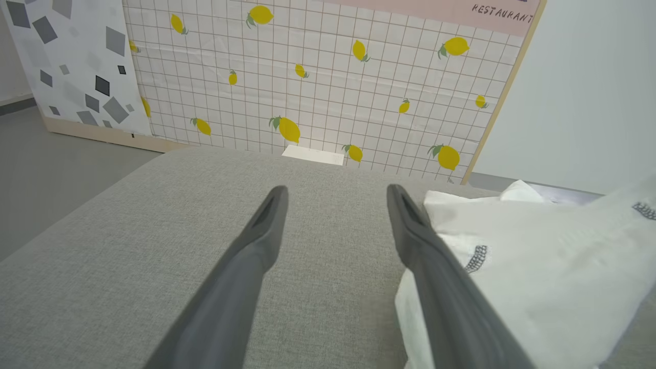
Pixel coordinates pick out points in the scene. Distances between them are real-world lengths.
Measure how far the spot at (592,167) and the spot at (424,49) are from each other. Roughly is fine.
92 centimeters
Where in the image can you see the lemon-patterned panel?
(332,77)
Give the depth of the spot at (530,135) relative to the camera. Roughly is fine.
96 centimeters
